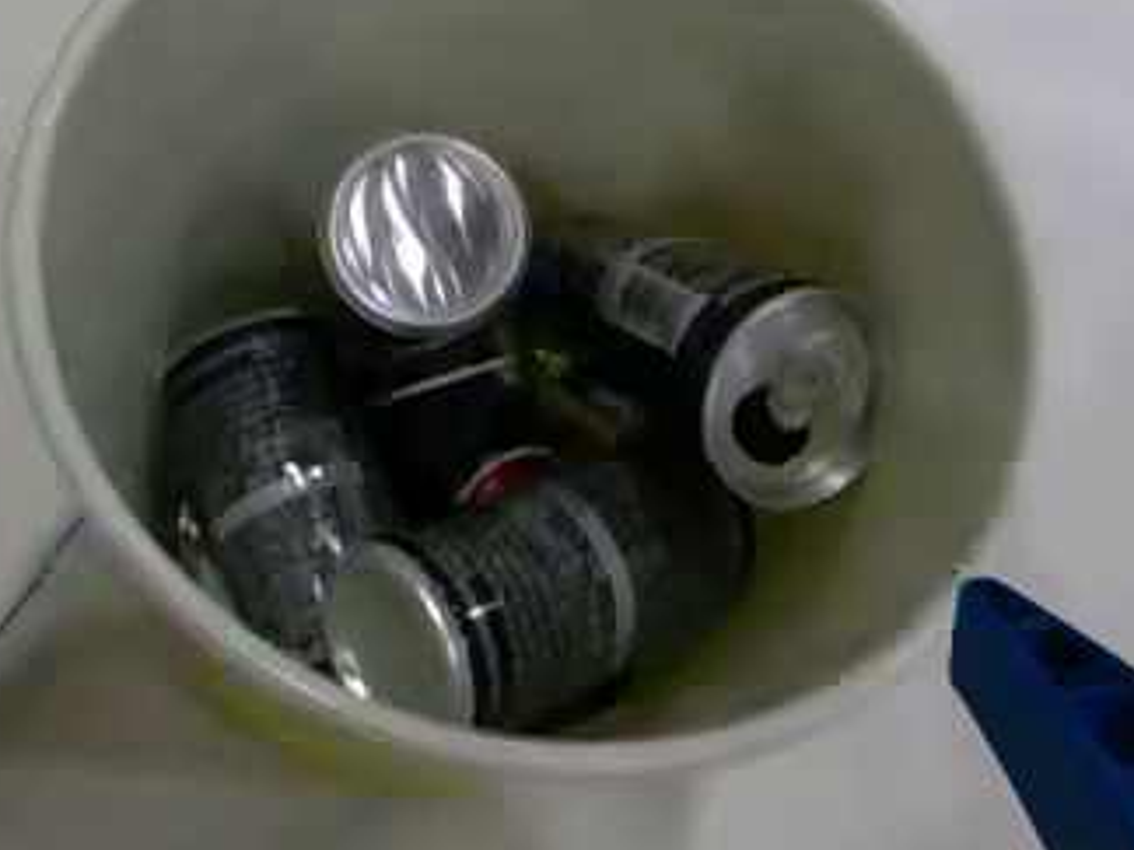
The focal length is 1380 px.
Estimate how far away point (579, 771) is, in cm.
22.1
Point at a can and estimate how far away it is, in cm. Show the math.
Pixel: (551, 599)
Edges: (506, 503), (585, 705)
Span in the image = sqrt((585 - 506)^2 + (705 - 503)^2) = 217 px
Real span ≈ 4.7 cm
Distance from the camera = focal length * real span / span in the image = 1380 * 4.7 / 217 = 29.9 cm
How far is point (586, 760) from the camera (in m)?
0.222
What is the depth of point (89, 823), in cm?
41.1
